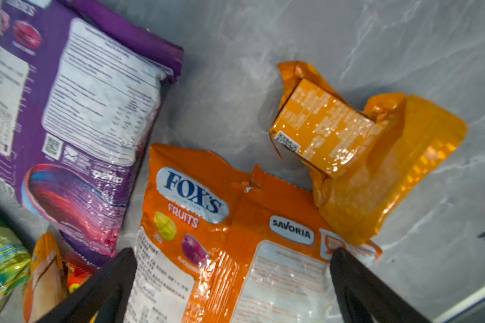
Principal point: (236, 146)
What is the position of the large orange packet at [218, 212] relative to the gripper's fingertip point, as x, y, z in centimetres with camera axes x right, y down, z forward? (-0.6, -1.8, 0.8)
